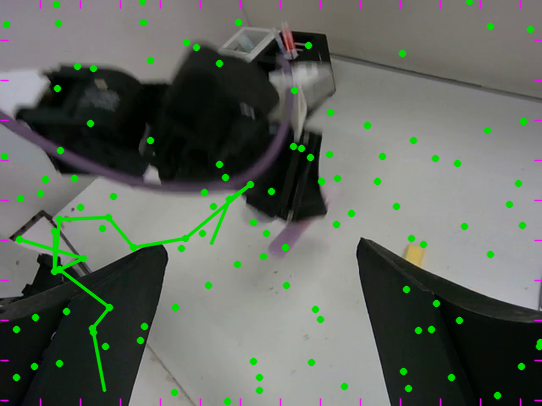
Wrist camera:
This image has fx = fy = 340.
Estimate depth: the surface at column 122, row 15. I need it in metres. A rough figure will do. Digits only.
0.73
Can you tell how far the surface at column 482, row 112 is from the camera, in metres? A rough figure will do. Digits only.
0.57
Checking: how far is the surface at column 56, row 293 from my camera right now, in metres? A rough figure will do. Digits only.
0.09
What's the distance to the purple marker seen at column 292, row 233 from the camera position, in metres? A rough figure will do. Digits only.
0.43
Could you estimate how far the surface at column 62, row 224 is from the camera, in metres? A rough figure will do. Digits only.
0.73
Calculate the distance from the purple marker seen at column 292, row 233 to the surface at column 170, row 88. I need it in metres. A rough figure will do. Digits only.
0.25
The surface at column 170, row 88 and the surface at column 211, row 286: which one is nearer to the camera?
surface at column 170, row 88
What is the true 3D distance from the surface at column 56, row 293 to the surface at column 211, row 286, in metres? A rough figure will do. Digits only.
0.46
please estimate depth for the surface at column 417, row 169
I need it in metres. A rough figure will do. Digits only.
0.54
